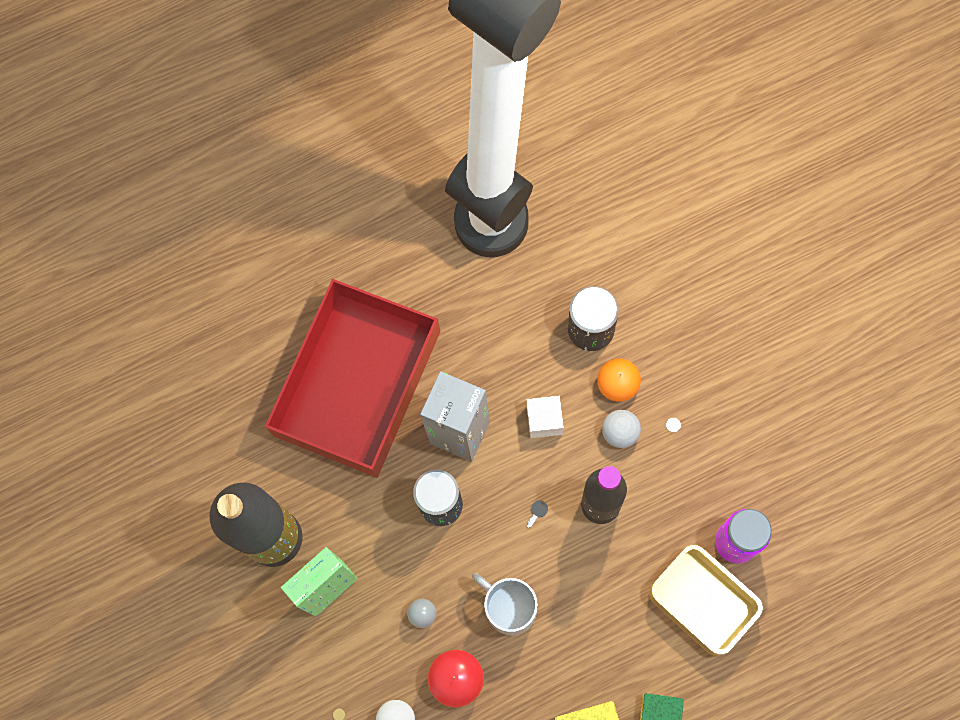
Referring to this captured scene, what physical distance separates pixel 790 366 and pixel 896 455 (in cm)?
20.8

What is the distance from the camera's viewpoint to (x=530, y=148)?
2159mm

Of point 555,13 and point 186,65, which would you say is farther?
point 186,65

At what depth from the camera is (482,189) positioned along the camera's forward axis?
1922 millimetres

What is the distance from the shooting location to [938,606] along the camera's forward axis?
6.360ft

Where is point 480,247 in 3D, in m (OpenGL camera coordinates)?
(0.001, 0.178, -2.080)

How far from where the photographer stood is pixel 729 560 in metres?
1.95

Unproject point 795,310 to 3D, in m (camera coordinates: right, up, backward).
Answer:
(0.498, 0.078, -2.068)

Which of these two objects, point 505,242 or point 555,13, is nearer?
point 555,13

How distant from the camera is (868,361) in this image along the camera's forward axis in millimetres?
2042

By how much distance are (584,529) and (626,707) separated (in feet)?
0.88

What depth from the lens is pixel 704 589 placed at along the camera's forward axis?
1955mm

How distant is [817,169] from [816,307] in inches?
9.28

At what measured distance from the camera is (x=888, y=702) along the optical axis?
1.91 m

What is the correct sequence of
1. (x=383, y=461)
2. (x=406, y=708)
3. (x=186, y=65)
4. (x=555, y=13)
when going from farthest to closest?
1. (x=186, y=65)
2. (x=383, y=461)
3. (x=406, y=708)
4. (x=555, y=13)

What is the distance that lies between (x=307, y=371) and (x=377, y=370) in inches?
4.36

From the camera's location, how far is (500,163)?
1.85 meters
